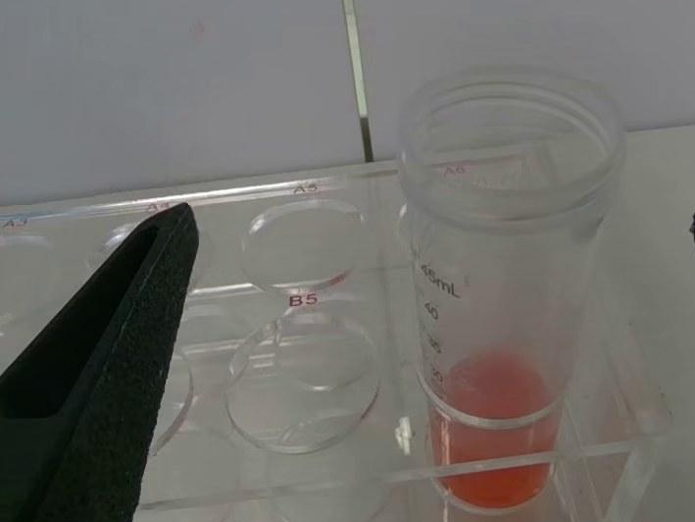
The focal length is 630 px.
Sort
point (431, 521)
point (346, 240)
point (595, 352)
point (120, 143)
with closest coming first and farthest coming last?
point (431, 521) < point (595, 352) < point (346, 240) < point (120, 143)

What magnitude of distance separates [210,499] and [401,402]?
0.206ft

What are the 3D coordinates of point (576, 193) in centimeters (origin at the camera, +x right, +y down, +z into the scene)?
(9.8, -2.9, 26.1)

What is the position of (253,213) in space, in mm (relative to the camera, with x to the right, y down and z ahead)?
(-38, -20, 264)

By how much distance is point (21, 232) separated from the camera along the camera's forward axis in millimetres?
291

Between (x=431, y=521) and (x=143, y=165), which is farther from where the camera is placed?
(x=143, y=165)

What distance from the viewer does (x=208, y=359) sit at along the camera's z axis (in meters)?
0.22

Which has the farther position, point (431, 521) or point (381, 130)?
point (381, 130)

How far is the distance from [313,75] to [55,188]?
133mm

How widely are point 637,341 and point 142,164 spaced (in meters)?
0.22

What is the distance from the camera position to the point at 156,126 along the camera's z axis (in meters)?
0.28

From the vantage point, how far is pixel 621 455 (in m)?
0.19

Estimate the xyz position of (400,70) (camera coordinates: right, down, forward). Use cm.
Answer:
(2.2, -7.9, 25.7)

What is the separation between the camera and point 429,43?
25.0 cm

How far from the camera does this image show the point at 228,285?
0.24 meters

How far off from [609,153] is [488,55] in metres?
0.08

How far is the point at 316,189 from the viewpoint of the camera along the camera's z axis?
27.0cm

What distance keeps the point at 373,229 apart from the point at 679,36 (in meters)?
0.15

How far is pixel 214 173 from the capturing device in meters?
0.29

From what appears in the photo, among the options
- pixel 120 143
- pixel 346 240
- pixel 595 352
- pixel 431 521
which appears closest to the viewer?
pixel 431 521

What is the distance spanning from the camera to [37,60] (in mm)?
252

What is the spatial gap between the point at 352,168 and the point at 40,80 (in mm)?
129

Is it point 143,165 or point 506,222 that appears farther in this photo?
point 143,165
